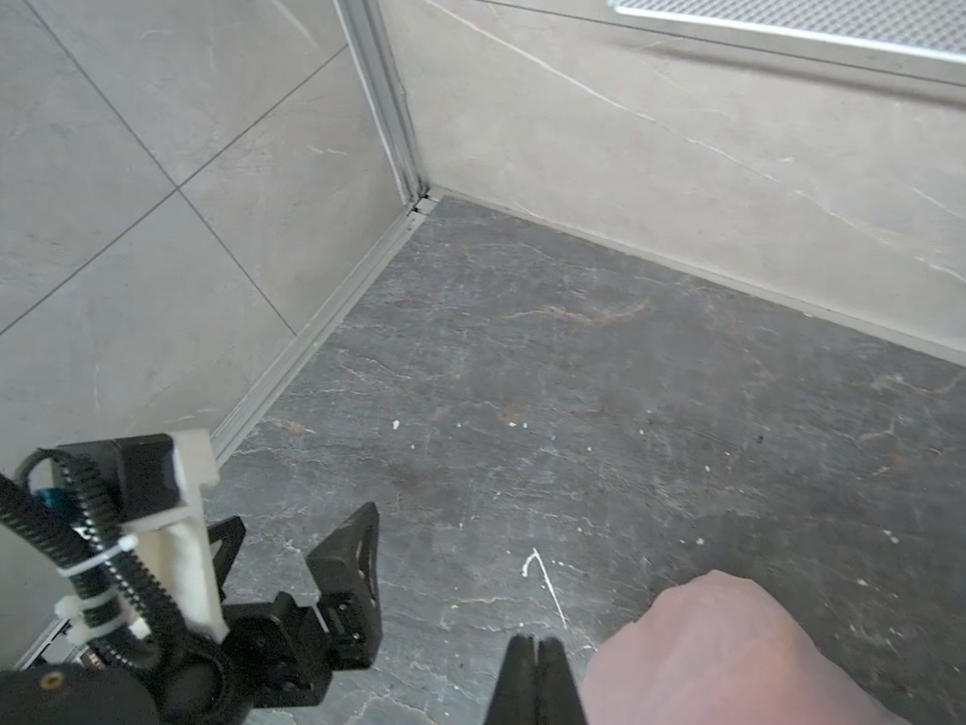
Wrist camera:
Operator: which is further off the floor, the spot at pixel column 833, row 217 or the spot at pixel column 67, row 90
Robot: the spot at pixel column 67, row 90
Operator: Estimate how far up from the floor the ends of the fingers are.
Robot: approximately 334mm
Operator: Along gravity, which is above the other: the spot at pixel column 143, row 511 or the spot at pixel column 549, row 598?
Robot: the spot at pixel column 143, row 511
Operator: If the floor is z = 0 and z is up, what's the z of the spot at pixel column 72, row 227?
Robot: approximately 198mm
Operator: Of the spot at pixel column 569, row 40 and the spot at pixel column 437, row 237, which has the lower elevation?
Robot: the spot at pixel column 437, row 237
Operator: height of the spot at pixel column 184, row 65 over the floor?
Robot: approximately 240mm
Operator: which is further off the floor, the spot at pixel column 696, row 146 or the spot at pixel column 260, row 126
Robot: the spot at pixel column 260, row 126
